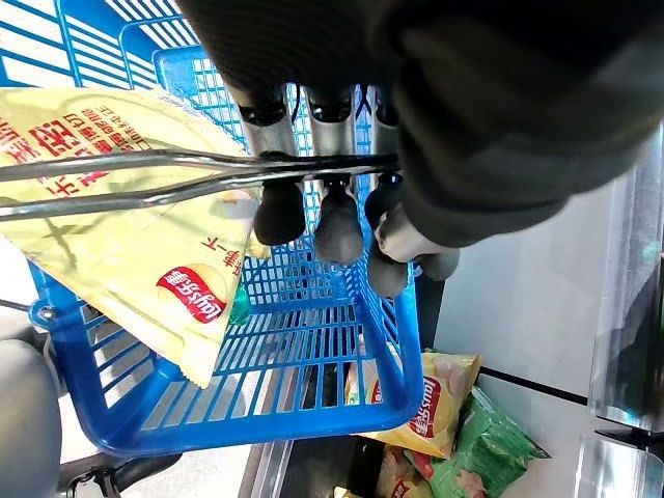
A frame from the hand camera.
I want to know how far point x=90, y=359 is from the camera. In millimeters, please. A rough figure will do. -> around 249 millimetres
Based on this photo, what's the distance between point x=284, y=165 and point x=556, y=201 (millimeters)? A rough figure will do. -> around 86 millimetres
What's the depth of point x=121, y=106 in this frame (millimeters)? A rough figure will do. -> around 187 millimetres
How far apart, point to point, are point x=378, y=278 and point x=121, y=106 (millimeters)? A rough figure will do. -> around 181 millimetres
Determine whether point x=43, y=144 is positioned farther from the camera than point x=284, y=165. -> yes
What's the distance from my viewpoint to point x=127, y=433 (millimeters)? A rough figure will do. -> around 266 millimetres
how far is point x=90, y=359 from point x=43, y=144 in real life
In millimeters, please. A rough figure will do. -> around 164 millimetres
